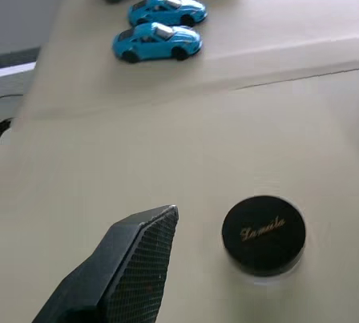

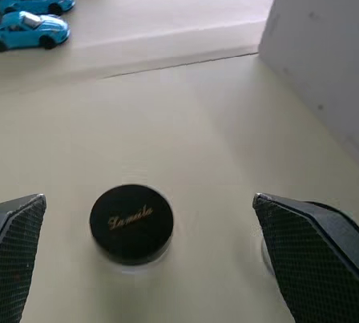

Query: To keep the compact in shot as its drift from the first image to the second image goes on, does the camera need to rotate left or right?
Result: left
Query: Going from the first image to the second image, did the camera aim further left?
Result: no
